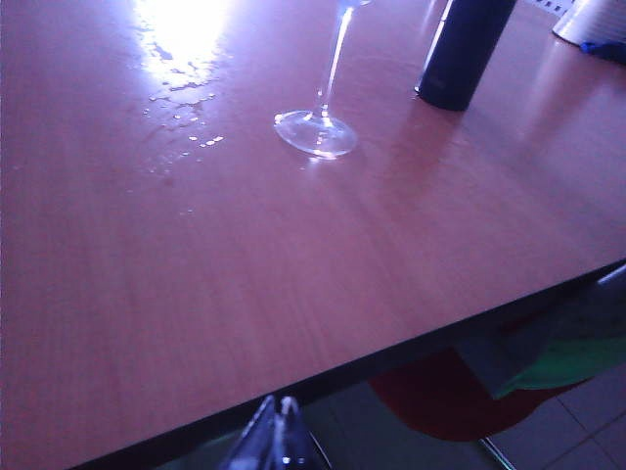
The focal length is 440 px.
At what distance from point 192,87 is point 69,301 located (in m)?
0.259

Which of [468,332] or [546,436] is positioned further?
[546,436]

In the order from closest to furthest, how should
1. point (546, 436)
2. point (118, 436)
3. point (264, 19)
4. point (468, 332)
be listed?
point (118, 436) → point (468, 332) → point (264, 19) → point (546, 436)

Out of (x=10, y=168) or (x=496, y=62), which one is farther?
(x=496, y=62)

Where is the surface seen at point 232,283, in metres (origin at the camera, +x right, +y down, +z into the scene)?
(-0.050, 0.026, 0.247)

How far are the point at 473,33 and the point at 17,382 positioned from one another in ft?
1.553

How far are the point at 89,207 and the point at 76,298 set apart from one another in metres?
0.072

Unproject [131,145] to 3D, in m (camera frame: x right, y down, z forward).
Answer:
(-0.139, -0.067, 0.327)

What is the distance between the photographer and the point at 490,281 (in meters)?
0.295

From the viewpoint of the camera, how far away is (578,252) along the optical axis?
0.343 m

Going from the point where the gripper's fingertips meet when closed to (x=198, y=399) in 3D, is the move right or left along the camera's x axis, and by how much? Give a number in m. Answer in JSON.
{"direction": "left", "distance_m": 0.044}

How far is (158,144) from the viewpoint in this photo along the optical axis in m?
0.334

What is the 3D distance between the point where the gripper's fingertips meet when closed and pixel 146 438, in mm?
113

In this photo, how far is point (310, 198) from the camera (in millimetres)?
323

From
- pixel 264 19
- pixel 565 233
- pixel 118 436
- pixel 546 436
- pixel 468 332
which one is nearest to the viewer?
pixel 118 436

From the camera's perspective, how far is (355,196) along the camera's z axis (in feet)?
1.104

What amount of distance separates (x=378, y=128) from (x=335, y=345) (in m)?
0.262

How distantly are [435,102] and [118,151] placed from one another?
1.133ft

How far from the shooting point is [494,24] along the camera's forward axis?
0.451m

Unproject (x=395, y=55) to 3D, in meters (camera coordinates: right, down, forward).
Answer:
(0.102, -0.248, 0.612)

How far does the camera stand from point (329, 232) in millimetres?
298

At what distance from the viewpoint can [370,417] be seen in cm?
101.1

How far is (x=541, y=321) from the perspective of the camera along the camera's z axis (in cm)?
34.0

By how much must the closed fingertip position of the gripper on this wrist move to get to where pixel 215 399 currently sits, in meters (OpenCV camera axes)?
(-0.037, 0.034, 0.101)

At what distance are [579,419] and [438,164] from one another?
1057 millimetres

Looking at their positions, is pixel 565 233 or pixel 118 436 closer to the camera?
pixel 118 436

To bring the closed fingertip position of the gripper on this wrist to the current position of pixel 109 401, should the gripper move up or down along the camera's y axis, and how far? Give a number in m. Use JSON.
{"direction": "down", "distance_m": 0.031}
